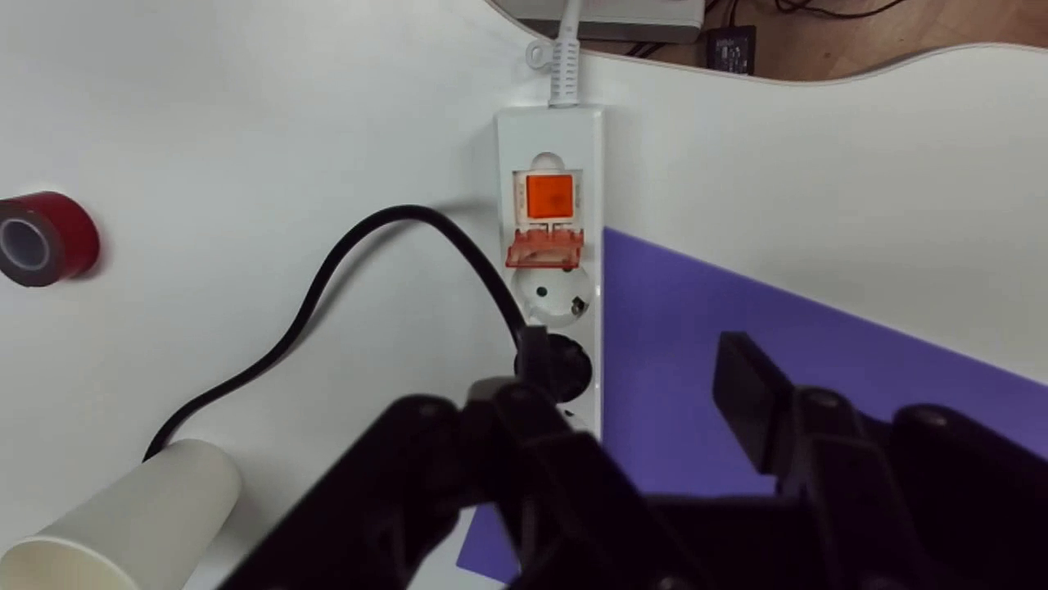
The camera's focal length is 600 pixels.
> Hey, how wide's the orange switch at x=551, y=189?
around 0.8 inches
> Could you check which is nearer to the camera, the purple sheet at x=678, y=300 or the orange switch at x=551, y=189?
the orange switch
